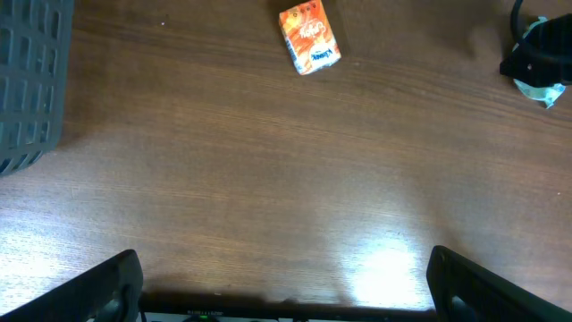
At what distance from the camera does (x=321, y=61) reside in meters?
0.35

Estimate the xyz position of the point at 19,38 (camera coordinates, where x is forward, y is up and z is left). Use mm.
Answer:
(240, 103, 223)

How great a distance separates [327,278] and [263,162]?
19.3 centimetres

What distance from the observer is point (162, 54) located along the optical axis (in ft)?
1.14

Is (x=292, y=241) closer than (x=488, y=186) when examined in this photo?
Yes

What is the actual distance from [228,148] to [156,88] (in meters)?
0.11

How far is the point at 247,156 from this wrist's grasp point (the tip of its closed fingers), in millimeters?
289

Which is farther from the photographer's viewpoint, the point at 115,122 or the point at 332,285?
the point at 332,285

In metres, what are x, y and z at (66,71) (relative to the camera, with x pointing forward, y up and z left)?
(0.331, 0.104, 0.254)

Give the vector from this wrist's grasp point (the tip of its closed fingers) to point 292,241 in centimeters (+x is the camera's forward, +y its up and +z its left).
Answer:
(30.7, -7.8, -0.9)

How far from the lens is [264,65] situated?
36.6 centimetres

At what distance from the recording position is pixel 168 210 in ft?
1.22

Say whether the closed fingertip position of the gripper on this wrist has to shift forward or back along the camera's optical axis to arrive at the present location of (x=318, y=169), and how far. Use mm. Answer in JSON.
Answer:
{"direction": "forward", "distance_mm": 299}

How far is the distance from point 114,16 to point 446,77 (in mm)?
433

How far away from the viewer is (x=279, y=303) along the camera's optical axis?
41.0 cm

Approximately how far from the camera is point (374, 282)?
0.43 m

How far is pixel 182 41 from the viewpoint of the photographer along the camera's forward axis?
0.35 metres

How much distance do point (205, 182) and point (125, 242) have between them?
0.417 ft

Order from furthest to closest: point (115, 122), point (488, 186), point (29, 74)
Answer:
1. point (488, 186)
2. point (115, 122)
3. point (29, 74)

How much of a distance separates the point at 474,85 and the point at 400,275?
0.977ft

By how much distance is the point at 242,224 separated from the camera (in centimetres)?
38.8

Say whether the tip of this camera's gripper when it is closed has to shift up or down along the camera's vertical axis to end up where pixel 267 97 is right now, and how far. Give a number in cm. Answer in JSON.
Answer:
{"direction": "up", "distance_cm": 11.6}

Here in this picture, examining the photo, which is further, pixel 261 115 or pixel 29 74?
pixel 261 115

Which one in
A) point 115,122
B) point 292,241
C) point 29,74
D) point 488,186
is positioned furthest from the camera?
point 488,186

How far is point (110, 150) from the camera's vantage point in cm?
35.1

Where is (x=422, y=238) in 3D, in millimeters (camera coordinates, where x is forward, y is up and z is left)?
(433, -115, -203)

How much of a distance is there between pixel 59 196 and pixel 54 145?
0.07 m
